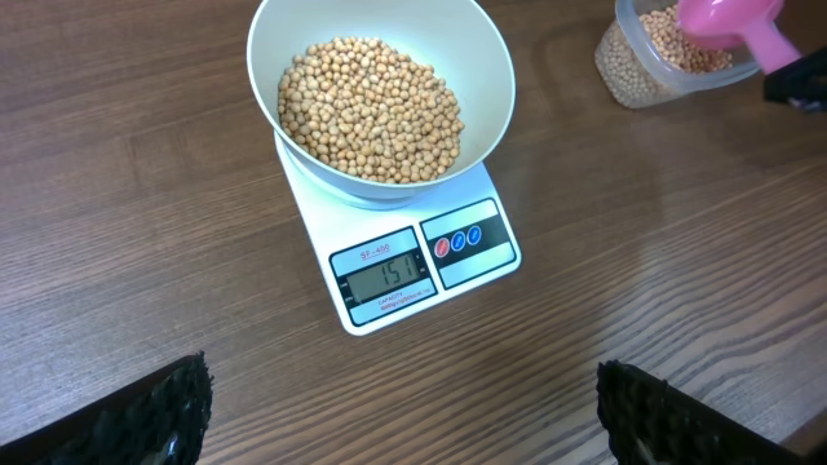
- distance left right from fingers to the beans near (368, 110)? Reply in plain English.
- Roughly 3.3 cm to the left for the beans near (368, 110).
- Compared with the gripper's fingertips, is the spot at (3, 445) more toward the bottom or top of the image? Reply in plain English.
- The spot at (3, 445) is closer to the bottom edge than the gripper's fingertips.
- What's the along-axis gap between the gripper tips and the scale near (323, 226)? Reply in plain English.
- About 20.4 cm.
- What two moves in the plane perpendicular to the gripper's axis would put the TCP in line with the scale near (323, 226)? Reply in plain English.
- To center the scale near (323, 226) on the tool axis, the gripper moves 6.6 cm to the left and 5.7 cm down.
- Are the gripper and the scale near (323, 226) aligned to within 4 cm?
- no
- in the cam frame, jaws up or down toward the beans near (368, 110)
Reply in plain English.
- Shift up, then it points at the beans near (368, 110).
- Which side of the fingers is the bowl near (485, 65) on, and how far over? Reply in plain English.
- 5.0 cm to the right or so.
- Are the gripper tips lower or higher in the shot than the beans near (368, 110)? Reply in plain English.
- The gripper tips are lower in the shot.
